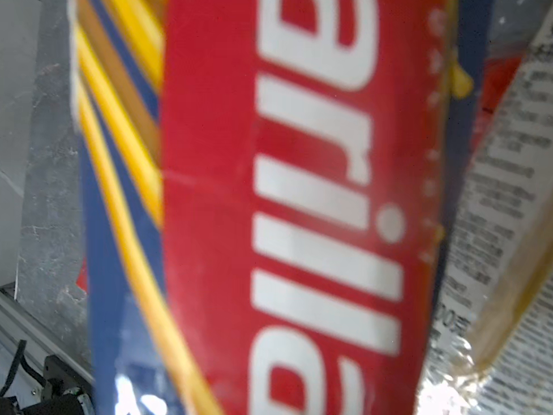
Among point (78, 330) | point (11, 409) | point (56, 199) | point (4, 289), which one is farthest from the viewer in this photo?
point (4, 289)

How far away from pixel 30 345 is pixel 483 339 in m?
0.569

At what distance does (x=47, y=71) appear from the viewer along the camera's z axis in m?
0.516

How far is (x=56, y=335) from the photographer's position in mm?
480

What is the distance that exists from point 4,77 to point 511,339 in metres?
0.705

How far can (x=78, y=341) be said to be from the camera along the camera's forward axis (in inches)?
17.73

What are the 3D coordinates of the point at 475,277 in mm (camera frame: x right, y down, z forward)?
(92, 31, 178)

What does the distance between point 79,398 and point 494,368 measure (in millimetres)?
434

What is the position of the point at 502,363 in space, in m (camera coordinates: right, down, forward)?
(0.103, 0.067, 0.173)

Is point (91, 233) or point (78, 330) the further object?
point (78, 330)

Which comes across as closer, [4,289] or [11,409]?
[11,409]

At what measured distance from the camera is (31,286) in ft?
1.710

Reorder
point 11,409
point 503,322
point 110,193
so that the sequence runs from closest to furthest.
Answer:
point 110,193 < point 503,322 < point 11,409

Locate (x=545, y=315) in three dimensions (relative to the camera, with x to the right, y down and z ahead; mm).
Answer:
(118, 45, 169)

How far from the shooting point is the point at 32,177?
53.1 cm

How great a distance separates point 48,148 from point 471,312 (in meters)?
0.530

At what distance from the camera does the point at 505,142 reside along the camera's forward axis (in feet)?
0.599

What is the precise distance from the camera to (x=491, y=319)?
175mm

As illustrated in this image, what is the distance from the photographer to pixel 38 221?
0.516 meters

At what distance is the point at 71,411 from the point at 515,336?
43.7 centimetres

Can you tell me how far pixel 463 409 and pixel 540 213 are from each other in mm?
91

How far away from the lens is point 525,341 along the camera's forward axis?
0.171 meters

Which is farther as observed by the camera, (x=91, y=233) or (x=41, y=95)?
(x=41, y=95)
